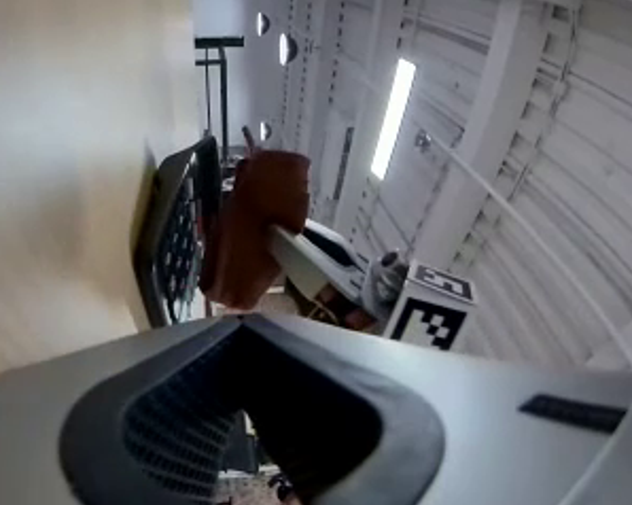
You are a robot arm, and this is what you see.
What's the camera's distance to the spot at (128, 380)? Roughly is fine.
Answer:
~7 cm
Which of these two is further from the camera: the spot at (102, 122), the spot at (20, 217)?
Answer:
The spot at (102, 122)
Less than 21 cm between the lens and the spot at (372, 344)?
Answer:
Yes
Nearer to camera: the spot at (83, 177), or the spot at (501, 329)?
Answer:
The spot at (83, 177)
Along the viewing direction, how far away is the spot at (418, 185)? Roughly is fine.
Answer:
~343 cm
